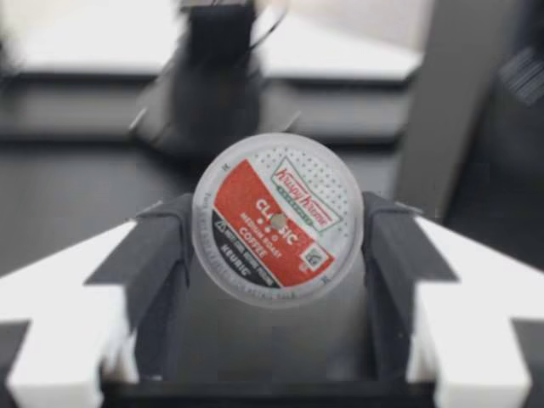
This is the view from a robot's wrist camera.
Compare the spot at (50, 250) with the capsule @ (277, 217): which one is closer to the camera?
capsule @ (277, 217)

Compute the depth of the spot at (339, 264) in camera coordinates. Measure in cm. Leave out the unit.
11.9

Range to the spot at (210, 119) in cm? Leave out the unit.
64.5

What depth would a depth sensor at the camera report for the spot at (25, 120) in cm? Leave out the unit.
71.3

If you measured straight from the spot at (134, 110) to the capsule @ (277, 217) with a ruler, what would you get in cm? Leave out the unit.
67.5

Estimate depth: the spot at (516, 65). Measure in cm. Leave out the unit.
30.7

Is the spot at (134, 110) or the spot at (392, 73) the nearer one?
spot at (134, 110)

